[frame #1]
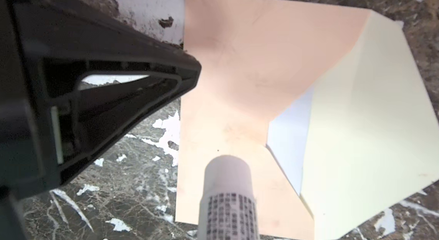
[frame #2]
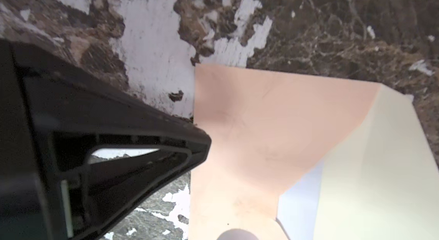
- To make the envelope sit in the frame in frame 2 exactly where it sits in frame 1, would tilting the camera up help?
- No.
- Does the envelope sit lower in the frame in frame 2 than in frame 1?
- Yes.
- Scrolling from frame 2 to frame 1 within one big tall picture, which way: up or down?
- Down.
